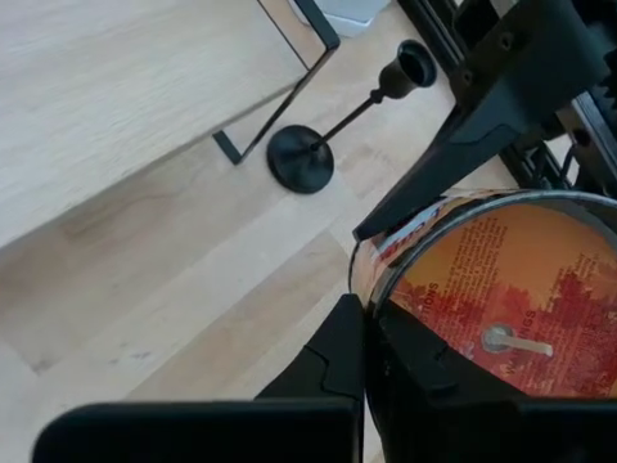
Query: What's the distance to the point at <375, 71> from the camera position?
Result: 48cm
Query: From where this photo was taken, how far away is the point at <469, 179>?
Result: 52cm
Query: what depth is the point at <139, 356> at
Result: 31cm
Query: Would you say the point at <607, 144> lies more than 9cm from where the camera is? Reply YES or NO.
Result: YES
